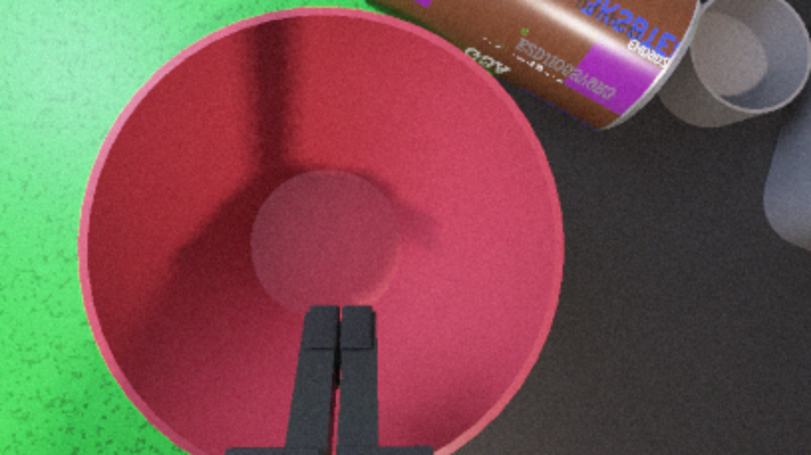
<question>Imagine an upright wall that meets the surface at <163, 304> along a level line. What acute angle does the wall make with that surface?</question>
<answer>30°</answer>
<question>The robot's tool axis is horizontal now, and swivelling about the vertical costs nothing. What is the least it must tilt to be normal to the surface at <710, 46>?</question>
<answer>90°</answer>
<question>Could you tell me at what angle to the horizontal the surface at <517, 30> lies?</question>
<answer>51°</answer>
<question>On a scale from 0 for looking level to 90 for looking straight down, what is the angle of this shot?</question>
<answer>81°</answer>
